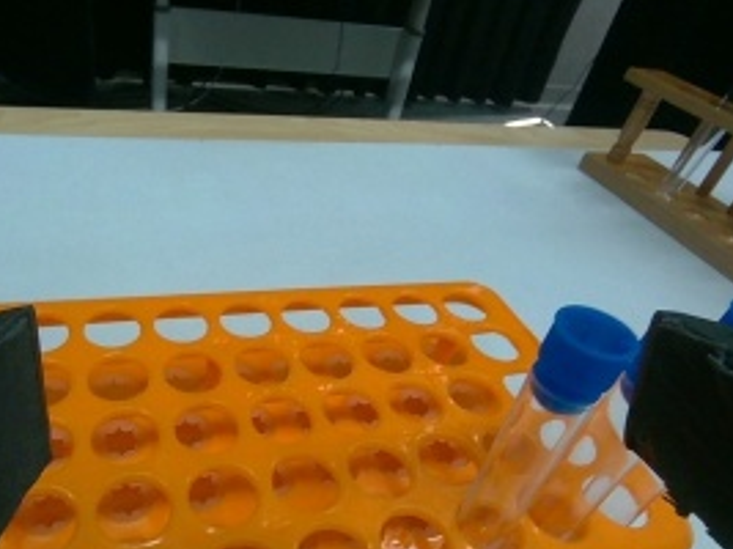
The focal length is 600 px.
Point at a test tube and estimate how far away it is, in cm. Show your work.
Location: (588, 341)
Edges: (510, 413), (569, 448)
Span in the image = sqrt((569 - 510)^2 + (448 - 413)^2) = 69 px
Real span ≈ 1.4 cm
Depth = focal length * real span / span in the image = 600 * 1.4 / 69 = 12.2 cm
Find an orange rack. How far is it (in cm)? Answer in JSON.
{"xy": [273, 418], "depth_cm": 18.1}
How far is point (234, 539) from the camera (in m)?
0.144
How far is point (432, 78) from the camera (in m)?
2.450
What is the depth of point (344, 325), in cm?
21.5
